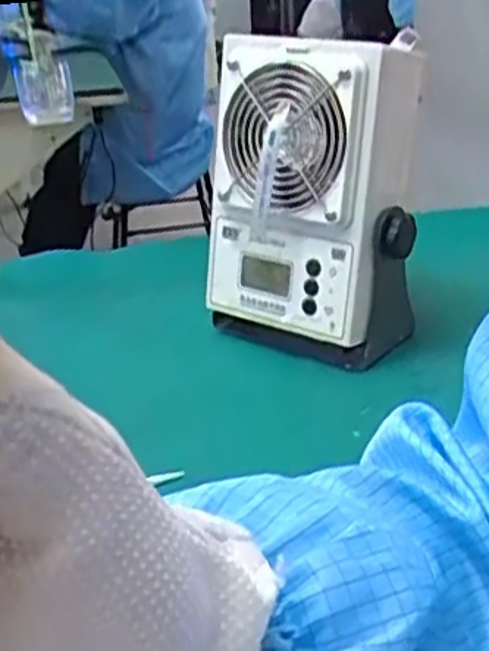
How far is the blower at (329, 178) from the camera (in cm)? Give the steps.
Edges: (320, 40), (307, 357)
Actual span ≈ 26.5 cm
Apparent span = √((320 − 307)² + (357 − 40)²) = 317 px
Focal length ≈ 860 px
Depth = focal length × actual span / apparent span = 860 × 26.5 / 317 = 71.9 cm
